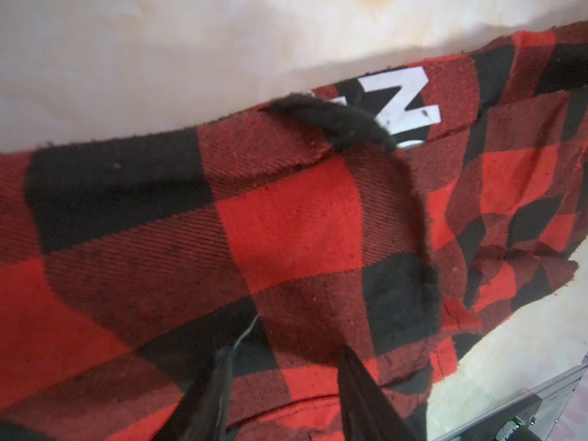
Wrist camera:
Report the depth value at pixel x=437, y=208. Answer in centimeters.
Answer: 12.8 cm
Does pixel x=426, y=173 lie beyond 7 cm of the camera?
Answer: yep
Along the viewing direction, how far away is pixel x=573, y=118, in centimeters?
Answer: 15.2 cm
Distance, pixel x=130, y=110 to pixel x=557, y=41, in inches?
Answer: 8.6 in
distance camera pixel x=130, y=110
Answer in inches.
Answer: 3.3 in
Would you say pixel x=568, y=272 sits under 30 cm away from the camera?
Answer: yep
